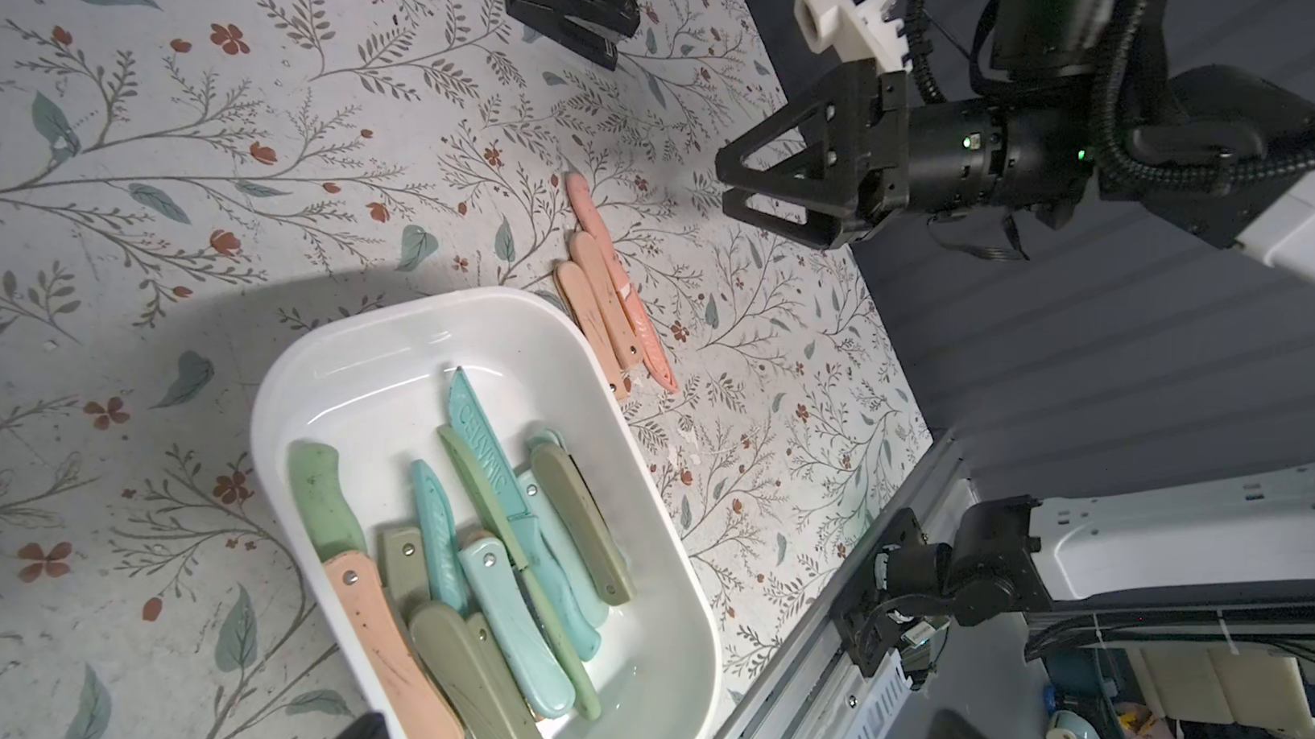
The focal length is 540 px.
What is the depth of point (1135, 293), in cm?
58.2
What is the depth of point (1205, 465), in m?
0.602
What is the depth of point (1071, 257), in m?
0.604
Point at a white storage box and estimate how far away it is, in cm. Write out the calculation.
Pixel: (353, 389)
Edge pixels: (348, 662), (663, 508)
Apparent span = sqrt((663 - 348)^2 + (662 - 508)^2) = 351 px
True span: about 16.8 cm
Distance = focal length * true span / apparent span = 540 * 16.8 / 351 = 25.8 cm
